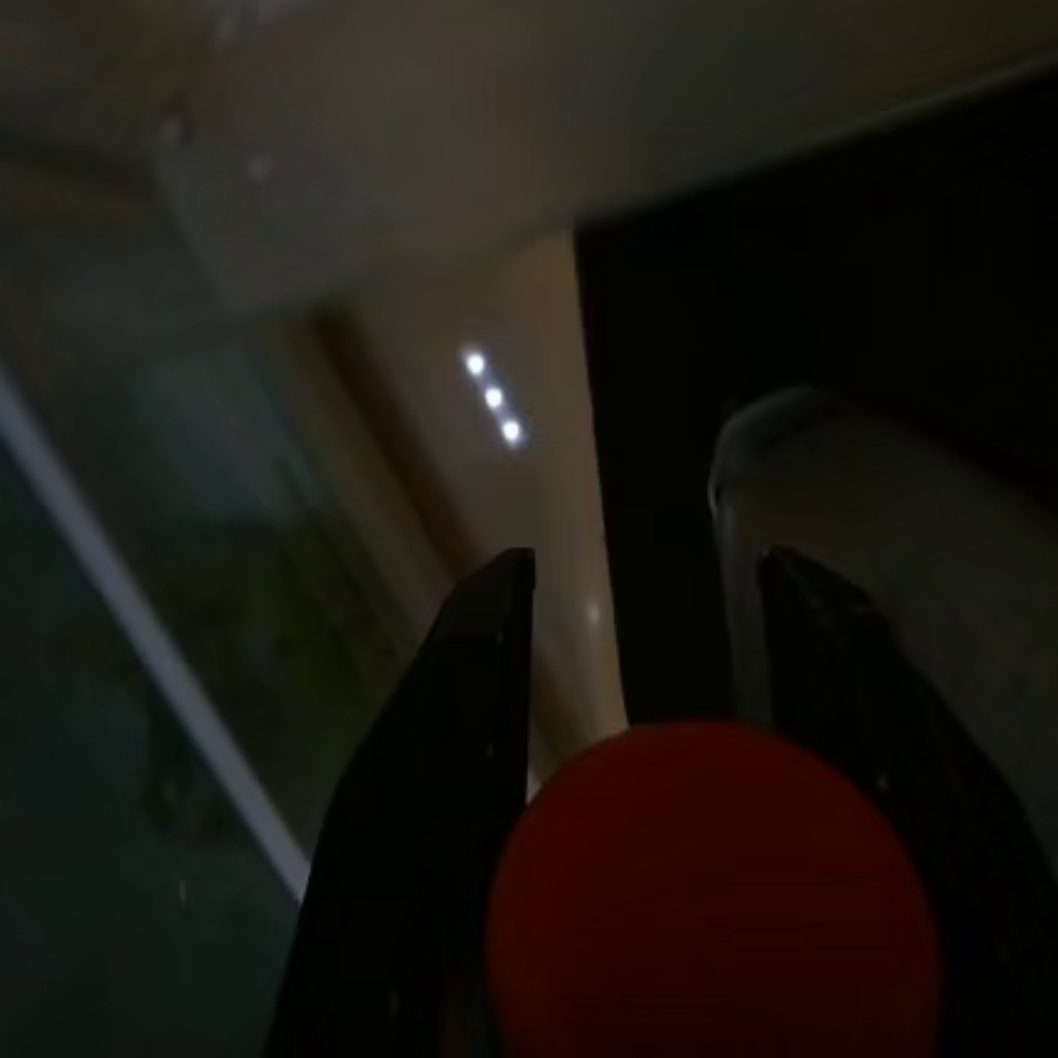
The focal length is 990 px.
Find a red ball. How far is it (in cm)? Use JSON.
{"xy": [704, 896], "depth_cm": 6.5}
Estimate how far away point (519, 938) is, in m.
0.064
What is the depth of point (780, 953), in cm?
6.3
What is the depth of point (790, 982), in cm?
6.1
